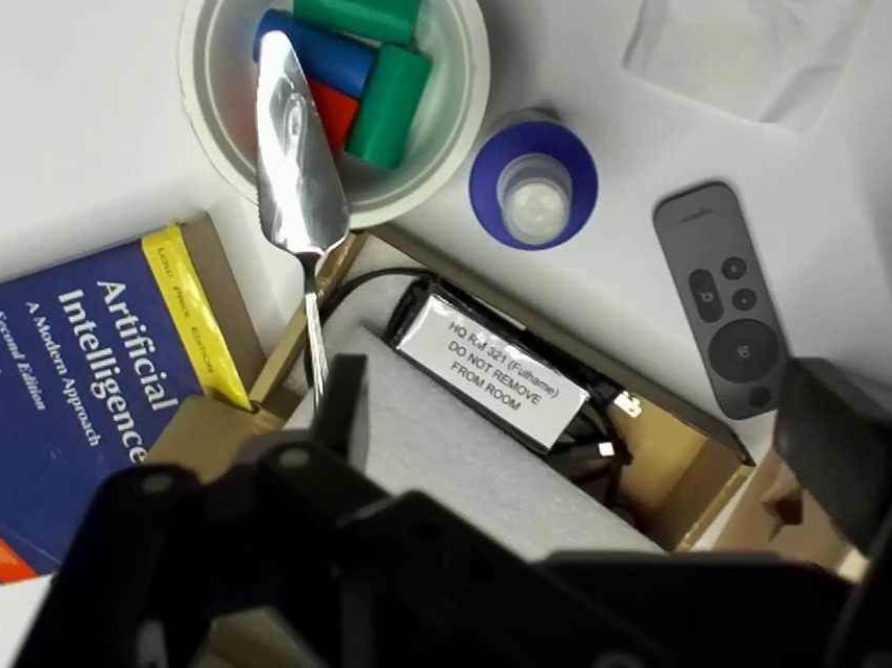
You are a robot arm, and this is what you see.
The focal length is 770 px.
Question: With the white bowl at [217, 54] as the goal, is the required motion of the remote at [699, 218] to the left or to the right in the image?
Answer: left

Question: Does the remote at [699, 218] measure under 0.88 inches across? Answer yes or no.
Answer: no

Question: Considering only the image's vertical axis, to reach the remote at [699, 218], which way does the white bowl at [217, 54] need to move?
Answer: down

